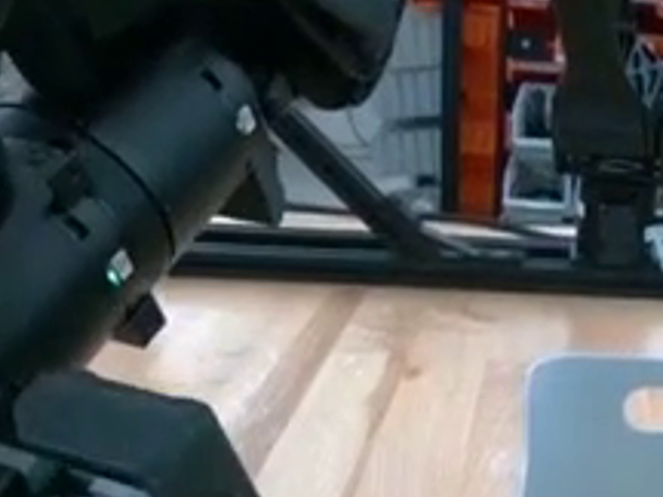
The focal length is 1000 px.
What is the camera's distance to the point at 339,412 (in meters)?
0.529

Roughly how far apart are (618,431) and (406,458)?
4.98 inches

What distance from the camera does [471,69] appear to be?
8.180ft

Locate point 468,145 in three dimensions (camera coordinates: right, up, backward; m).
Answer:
(0.346, 0.258, -2.548)

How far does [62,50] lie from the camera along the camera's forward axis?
25.0 centimetres

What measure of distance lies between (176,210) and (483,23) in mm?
2280

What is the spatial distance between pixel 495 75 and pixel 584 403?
7.017 feet

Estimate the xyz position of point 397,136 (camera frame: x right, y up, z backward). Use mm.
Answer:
(185, 293, -2736)

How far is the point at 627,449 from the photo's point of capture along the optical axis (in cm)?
37.9

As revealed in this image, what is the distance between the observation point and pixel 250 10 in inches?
10.98

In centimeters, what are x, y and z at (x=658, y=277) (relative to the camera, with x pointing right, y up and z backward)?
(22.7, -1.8, -67.5)

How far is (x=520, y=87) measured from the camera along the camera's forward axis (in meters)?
2.372

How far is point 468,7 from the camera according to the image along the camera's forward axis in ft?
8.054

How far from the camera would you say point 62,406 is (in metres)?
0.196

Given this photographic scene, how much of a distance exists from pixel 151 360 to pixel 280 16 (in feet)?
1.192

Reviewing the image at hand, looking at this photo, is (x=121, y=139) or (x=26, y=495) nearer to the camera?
(x=26, y=495)

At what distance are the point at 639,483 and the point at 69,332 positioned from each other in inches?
9.71

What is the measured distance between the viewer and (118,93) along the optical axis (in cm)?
25.6

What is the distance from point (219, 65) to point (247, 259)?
1.571 feet
